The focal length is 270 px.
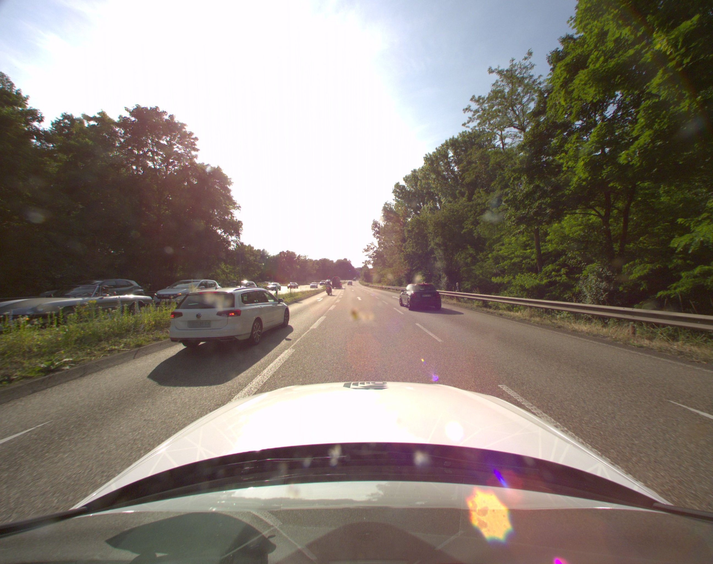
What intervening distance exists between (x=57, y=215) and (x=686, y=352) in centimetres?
3112

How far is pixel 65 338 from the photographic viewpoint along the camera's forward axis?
5699 millimetres

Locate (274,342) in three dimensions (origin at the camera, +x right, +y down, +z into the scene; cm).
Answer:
(-228, 162, 698)

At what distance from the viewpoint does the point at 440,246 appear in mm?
24785

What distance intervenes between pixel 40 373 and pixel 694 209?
28304mm

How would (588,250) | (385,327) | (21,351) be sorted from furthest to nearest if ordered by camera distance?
(588,250) > (385,327) > (21,351)

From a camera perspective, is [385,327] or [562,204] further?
[562,204]

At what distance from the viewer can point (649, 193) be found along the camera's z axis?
1116cm

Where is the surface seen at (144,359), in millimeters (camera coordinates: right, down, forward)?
(-4564, 1638, 5597)

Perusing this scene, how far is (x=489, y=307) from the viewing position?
14.3 meters

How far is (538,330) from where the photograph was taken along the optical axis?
7.99m

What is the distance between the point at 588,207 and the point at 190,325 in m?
14.6

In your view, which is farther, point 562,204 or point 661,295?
point 661,295

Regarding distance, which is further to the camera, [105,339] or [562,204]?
[562,204]

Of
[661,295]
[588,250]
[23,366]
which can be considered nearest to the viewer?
[23,366]

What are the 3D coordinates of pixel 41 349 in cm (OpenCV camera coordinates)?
(-609, 129, 508)

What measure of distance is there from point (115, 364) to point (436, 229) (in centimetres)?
2395

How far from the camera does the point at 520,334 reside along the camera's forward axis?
24.2 ft

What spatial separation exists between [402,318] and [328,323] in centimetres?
312

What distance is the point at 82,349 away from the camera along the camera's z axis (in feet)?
18.1

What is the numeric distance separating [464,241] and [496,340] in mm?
17381

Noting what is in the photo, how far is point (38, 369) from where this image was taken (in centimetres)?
445

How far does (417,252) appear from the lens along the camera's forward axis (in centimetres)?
3362
